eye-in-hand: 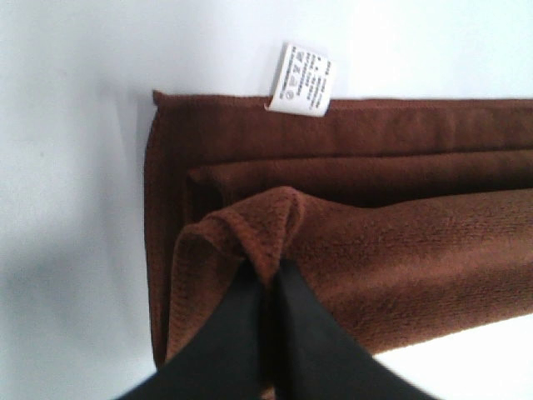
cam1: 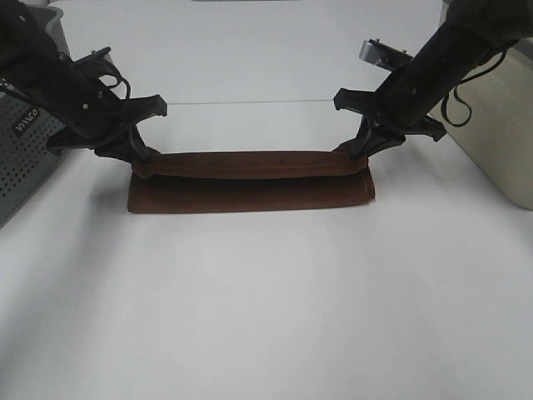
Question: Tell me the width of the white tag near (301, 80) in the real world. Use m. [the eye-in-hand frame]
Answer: 0.03

